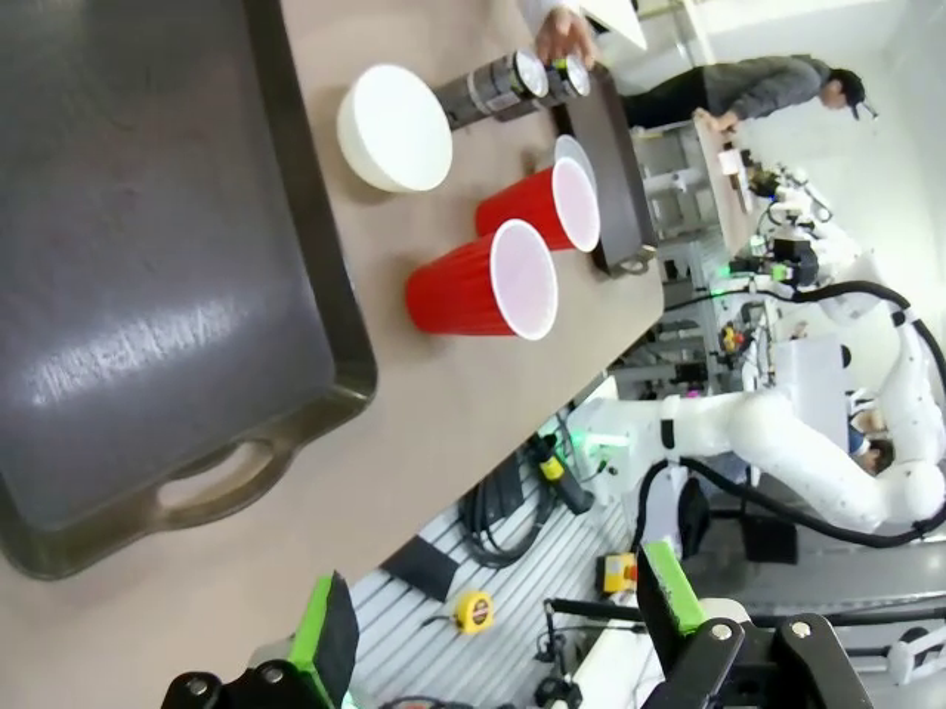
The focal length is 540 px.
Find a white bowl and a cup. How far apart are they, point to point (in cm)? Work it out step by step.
White bowl: at (395, 139), depth ≈ 42.5 cm
Cup: at (494, 287), depth ≈ 39.1 cm
Gap across the image ≈ 15.7 cm
Depth gap = 42.5 - 39.1 = 3.4 cm
Straight-line distance = sqrt(gap across the image^2 + depth gap^2) = sqrt(15.7^2 + 3.4^2) = 16.1 cm
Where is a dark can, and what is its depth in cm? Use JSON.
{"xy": [513, 80], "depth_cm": 44.7}
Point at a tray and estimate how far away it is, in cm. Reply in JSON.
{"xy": [182, 324], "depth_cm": 29.7}
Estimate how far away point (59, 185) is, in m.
0.230
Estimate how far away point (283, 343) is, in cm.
35.8
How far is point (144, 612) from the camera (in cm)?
25.2
